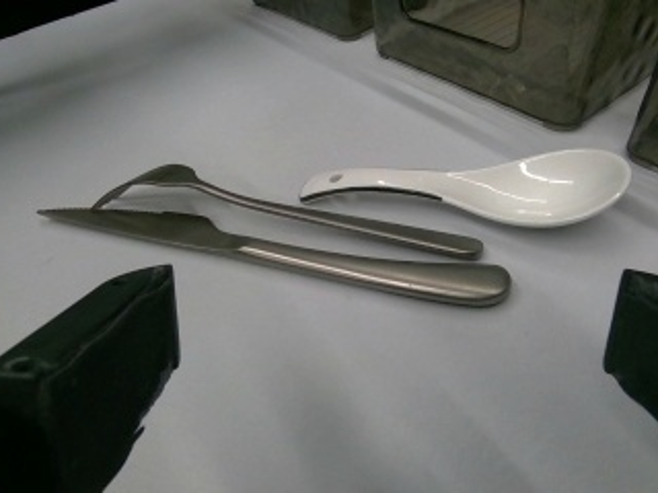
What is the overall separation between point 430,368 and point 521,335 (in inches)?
1.28

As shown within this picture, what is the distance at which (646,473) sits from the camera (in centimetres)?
11.4

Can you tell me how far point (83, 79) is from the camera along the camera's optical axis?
0.362 metres

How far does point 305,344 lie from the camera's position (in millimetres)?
160

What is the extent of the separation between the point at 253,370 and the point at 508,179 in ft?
0.414

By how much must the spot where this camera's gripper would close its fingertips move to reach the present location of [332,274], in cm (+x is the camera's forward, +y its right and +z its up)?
(6.2, -1.2, -0.4)

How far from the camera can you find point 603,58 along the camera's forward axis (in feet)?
0.625

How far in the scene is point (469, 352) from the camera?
146 millimetres

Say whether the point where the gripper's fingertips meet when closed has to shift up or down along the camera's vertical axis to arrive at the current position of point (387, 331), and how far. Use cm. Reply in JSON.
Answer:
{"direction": "down", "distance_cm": 2.4}

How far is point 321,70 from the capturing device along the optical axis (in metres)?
0.300

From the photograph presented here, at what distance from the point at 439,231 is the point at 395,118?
0.309 ft

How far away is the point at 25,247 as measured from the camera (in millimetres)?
228

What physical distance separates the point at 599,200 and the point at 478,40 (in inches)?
4.48

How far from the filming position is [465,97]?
0.810 feet

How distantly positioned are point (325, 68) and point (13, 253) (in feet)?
0.693

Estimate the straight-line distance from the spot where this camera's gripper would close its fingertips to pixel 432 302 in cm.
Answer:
5.7

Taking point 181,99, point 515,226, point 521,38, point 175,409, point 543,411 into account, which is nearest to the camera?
point 543,411

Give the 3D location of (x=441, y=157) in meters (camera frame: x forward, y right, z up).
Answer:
(0.217, 0.055, 0.044)

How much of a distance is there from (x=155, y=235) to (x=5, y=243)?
87 mm

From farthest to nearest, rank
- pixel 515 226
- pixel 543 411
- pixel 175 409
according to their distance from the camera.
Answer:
pixel 515 226, pixel 175 409, pixel 543 411

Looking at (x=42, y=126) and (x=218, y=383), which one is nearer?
(x=218, y=383)

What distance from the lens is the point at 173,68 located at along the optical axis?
1.135ft

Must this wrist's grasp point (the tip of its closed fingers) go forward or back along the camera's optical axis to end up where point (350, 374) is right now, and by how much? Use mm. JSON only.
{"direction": "forward", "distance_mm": 37}

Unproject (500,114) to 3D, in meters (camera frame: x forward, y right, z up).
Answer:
(0.231, 0.090, 0.070)

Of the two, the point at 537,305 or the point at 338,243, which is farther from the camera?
the point at 338,243

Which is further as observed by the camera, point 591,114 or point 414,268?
point 591,114

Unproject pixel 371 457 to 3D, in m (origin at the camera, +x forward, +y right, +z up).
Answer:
(0.130, 0.012, -0.062)
